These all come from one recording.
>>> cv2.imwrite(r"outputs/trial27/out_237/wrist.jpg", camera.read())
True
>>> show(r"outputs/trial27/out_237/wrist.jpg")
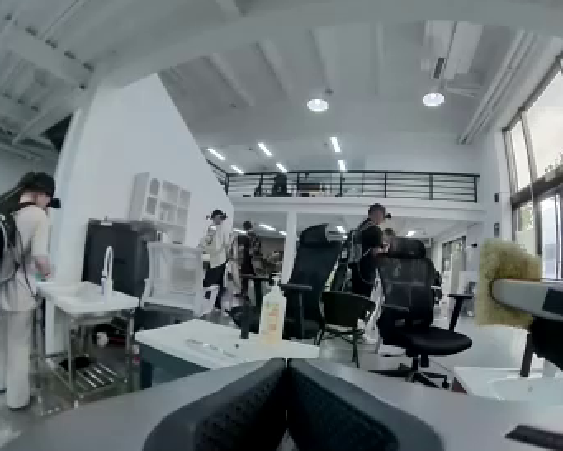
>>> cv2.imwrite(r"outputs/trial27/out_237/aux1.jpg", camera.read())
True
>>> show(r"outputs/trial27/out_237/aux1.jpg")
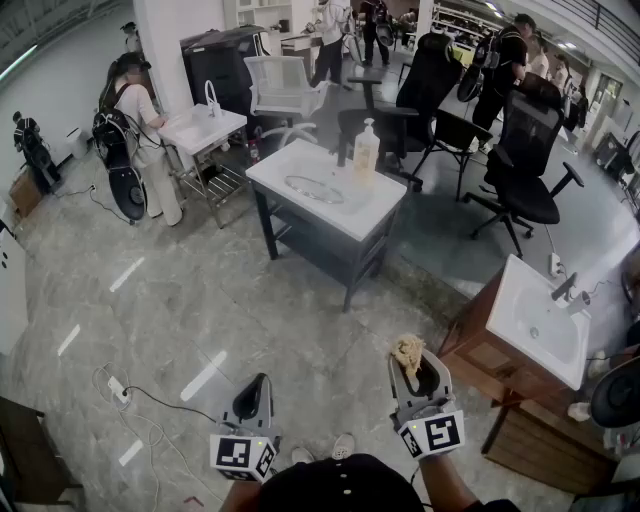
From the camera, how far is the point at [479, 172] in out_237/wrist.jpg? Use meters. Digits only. 5.43
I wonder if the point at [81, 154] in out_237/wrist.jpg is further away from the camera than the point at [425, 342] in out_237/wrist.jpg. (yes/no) yes
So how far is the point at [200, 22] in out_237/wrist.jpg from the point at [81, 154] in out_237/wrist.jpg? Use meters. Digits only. 1.49
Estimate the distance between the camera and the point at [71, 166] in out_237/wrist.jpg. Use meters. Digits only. 1.79
